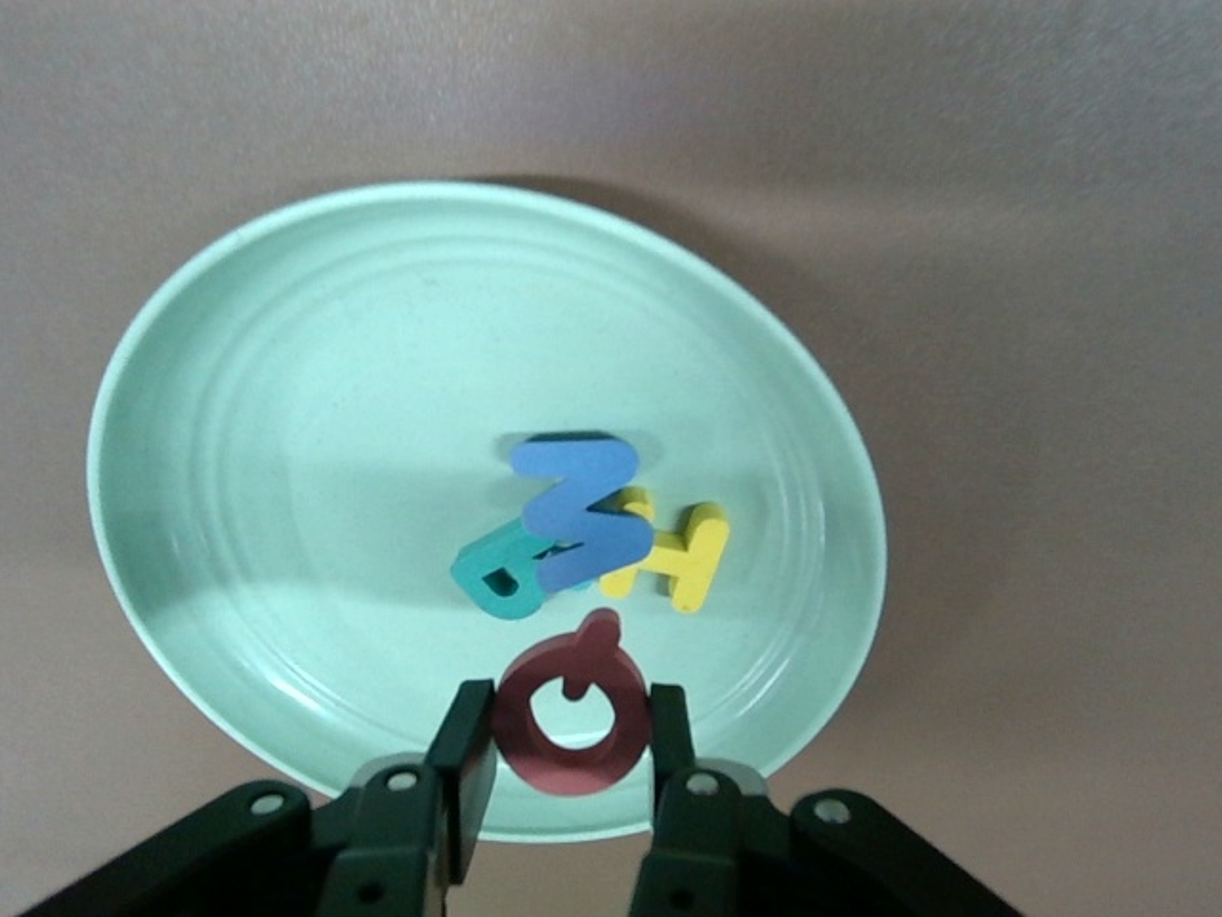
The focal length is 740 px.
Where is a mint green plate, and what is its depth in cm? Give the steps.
Pixel: (316, 402)
Edges: (91, 502), (869, 464)
Apparent size = √((869 - 91)² + (502 - 464)²) = 779 px
Actual size ≈ 18.6 cm
Depth = focal length × actual size / apparent size = 740 × 18.6 / 779 = 17.7 cm
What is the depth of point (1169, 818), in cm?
25.3
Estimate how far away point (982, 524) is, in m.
0.201
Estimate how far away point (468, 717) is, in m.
0.141
